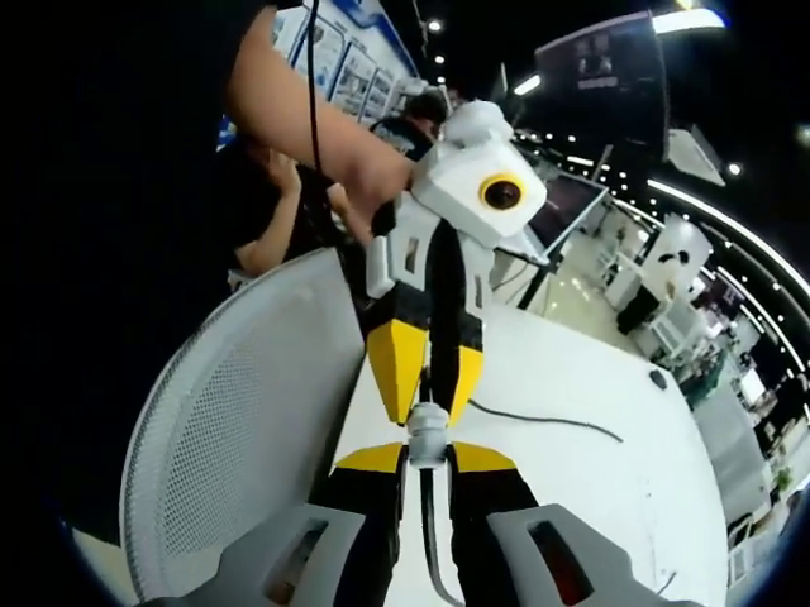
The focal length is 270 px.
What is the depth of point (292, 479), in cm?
22.9
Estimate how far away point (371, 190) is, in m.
0.190
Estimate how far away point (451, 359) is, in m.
0.145
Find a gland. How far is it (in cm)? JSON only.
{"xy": [427, 438], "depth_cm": 10.9}
